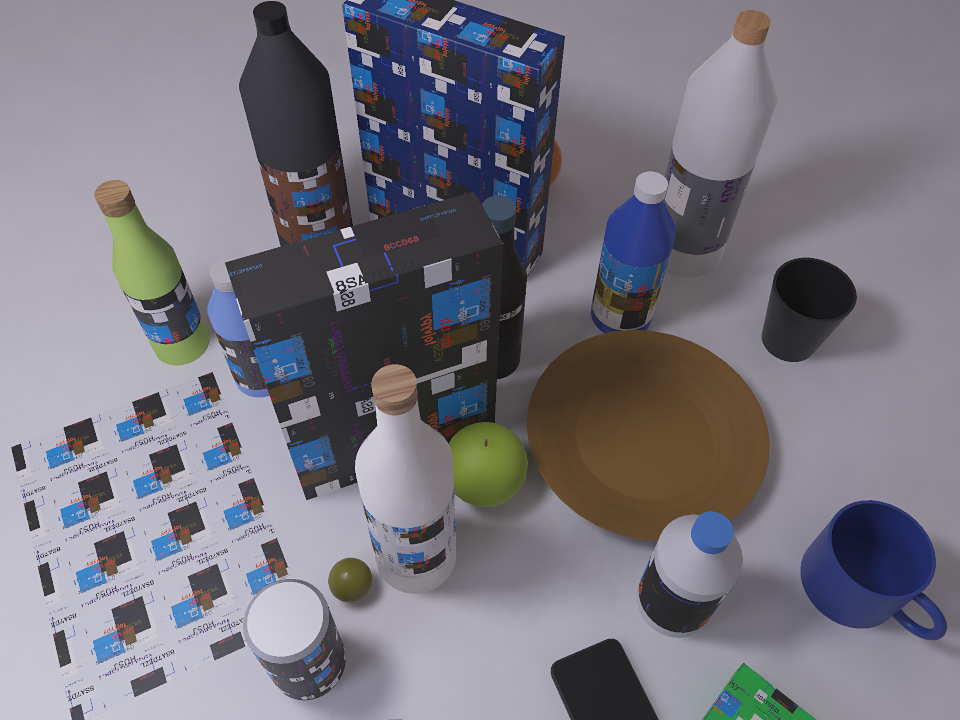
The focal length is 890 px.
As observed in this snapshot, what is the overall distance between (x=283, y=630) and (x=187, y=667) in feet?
0.530

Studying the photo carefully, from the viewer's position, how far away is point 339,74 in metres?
1.233

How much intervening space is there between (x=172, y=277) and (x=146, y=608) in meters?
0.311

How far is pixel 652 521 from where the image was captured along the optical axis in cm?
84.6

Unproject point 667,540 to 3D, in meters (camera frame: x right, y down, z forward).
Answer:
(0.152, 0.147, 0.722)

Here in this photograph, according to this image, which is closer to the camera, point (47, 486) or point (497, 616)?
point (497, 616)

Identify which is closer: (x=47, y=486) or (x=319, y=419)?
(x=319, y=419)

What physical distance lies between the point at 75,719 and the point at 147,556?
5.86 inches

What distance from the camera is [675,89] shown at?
122.3 centimetres

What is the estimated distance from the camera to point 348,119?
1181 mm

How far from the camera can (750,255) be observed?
3.460 ft

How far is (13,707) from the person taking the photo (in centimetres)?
75.9

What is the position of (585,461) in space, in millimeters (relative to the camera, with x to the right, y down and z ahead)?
(106, 102, 893)

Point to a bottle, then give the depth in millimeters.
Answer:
(718, 145), 870 millimeters

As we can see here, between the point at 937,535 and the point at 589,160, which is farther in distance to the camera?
the point at 589,160

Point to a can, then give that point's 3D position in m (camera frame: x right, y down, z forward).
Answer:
(295,638), at (-0.140, 0.211, 0.674)

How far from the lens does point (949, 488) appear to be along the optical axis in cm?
88.5

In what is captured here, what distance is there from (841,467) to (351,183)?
65.9cm

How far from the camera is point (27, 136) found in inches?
45.53
